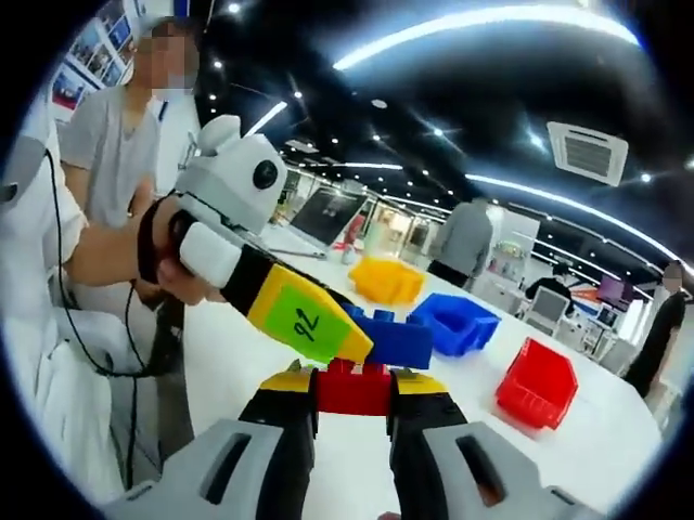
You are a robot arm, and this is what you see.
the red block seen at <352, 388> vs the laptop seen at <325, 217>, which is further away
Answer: The laptop lies farther out.
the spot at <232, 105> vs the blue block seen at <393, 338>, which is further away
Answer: The spot at <232, 105> lies farther out.
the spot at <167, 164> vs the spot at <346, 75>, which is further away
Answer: The spot at <167, 164> lies farther out.
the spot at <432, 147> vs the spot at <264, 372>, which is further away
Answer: The spot at <432, 147> lies farther out.
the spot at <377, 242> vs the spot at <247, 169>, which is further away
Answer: The spot at <377, 242> lies farther out.
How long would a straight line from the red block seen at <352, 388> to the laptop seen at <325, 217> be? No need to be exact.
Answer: I get 775 millimeters.
